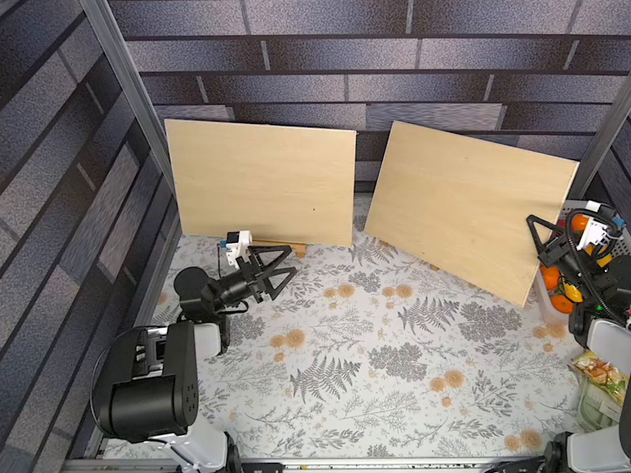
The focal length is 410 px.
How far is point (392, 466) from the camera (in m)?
0.794
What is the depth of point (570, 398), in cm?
85.6
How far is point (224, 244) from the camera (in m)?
0.824
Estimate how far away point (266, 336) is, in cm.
94.5
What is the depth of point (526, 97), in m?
1.032
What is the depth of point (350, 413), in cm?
83.8
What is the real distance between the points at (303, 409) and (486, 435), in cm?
37.4
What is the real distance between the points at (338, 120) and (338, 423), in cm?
73.3
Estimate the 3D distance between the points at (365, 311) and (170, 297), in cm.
48.9
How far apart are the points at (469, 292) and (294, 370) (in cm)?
46.7
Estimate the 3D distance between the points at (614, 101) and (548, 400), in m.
0.744
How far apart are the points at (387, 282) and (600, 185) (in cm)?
66.7
